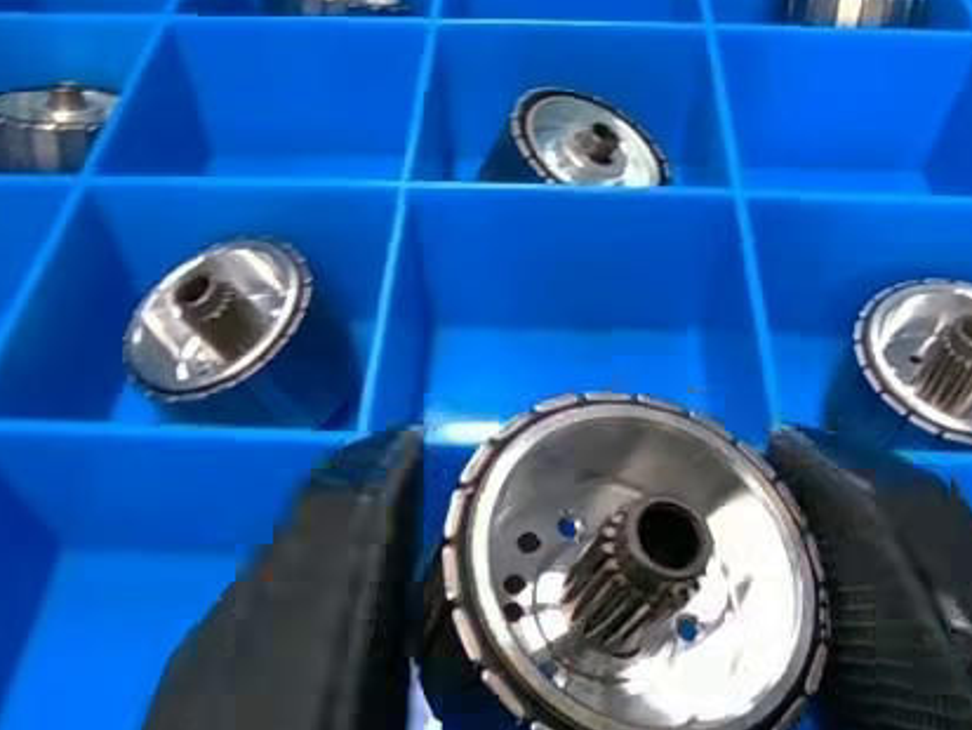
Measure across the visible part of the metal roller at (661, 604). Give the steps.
Physical size: about 3.3 cm
Opposite edges: (427, 604), (824, 604)
Size in the image = 824 - 427 = 397 px
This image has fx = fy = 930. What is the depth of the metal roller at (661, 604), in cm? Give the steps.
Distance = focal length * physical size / size in the image = 930 * 3.3 / 397 = 7.7 cm
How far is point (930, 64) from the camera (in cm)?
17.9
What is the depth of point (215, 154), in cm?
19.7
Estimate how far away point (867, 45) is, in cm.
17.7
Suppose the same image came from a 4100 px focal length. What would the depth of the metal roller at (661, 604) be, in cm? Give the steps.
Distance = focal length * physical size / size in the image = 4100 * 3.3 / 397 = 34.1 cm
